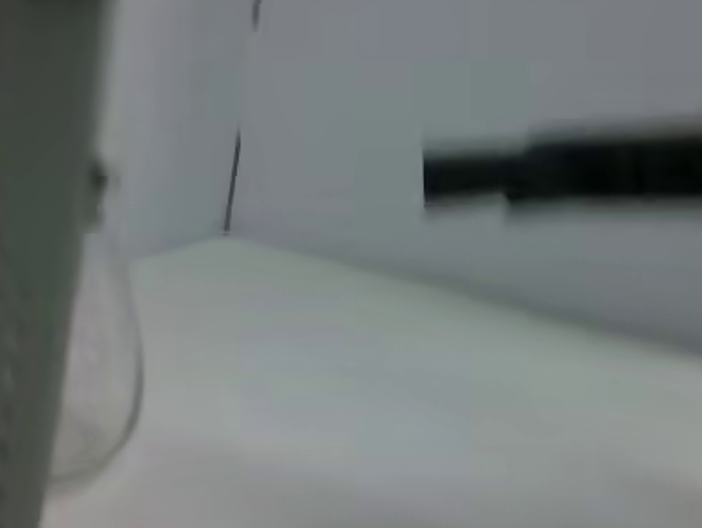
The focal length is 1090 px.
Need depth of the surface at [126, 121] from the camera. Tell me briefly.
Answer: In this image, the depth of the surface at [126, 121] is roughly 28.5 inches.
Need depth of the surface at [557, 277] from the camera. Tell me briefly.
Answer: In this image, the depth of the surface at [557, 277] is roughly 31.9 inches.
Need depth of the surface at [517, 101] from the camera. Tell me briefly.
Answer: In this image, the depth of the surface at [517, 101] is roughly 31.3 inches.
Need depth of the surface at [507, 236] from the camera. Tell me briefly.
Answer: In this image, the depth of the surface at [507, 236] is roughly 32.2 inches.
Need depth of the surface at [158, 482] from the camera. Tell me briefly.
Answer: In this image, the depth of the surface at [158, 482] is roughly 17.5 inches.
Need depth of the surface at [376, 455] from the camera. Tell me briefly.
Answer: In this image, the depth of the surface at [376, 455] is roughly 19.9 inches.
